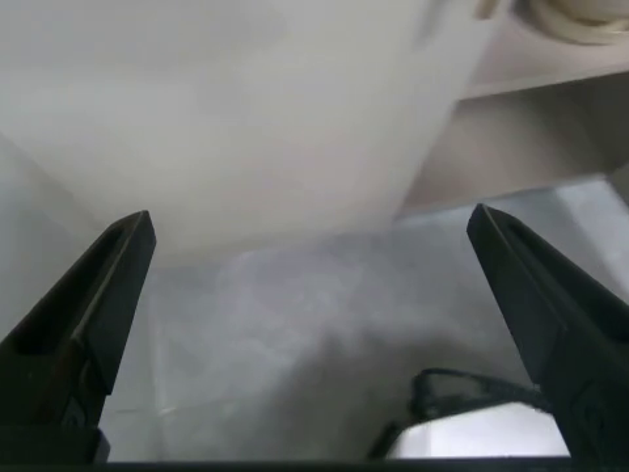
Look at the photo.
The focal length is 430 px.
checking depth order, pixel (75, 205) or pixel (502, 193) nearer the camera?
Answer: Pixel (75, 205)
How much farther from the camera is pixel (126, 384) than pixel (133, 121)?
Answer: Approximately 0.243 meters
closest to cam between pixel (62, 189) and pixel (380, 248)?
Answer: Pixel (62, 189)
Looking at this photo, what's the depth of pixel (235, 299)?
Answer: Approximately 0.748 meters
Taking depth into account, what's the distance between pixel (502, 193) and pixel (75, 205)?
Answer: Approximately 0.623 meters
